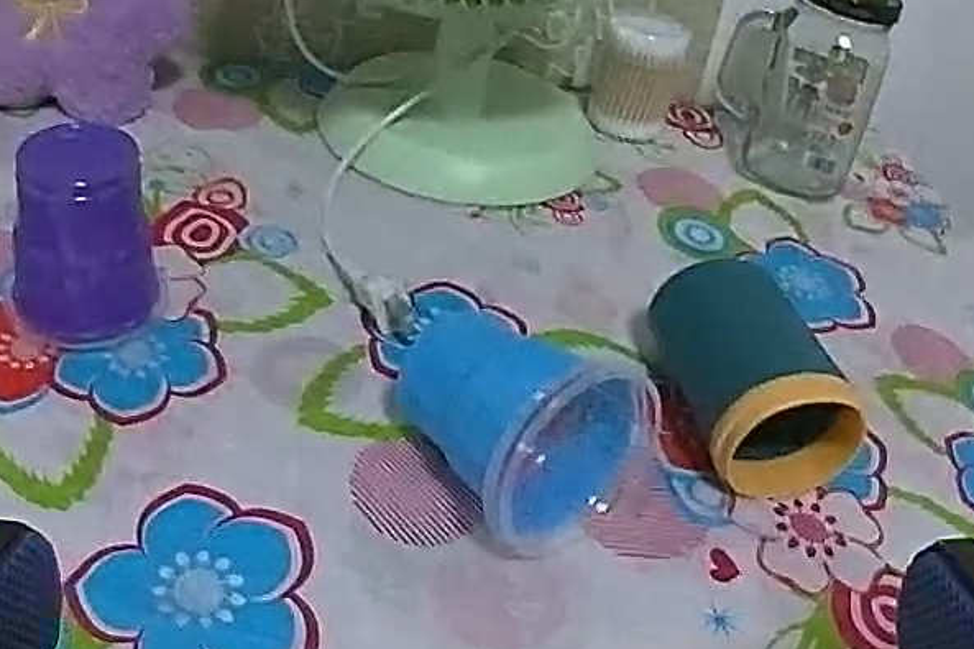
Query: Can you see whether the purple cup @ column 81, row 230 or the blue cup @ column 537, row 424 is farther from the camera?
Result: the purple cup
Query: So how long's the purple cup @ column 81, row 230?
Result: 9.3 cm
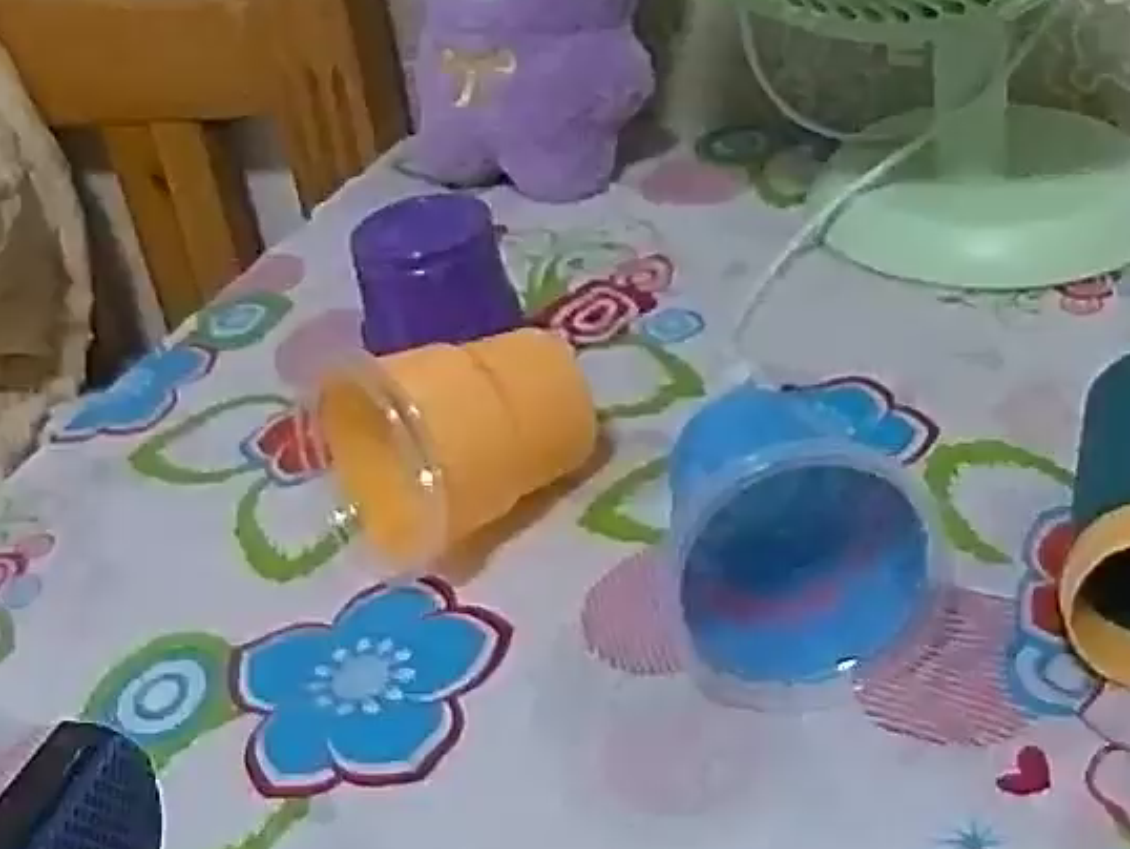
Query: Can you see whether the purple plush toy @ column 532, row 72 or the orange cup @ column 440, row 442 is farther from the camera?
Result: the purple plush toy
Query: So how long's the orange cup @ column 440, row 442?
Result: 9.2 cm
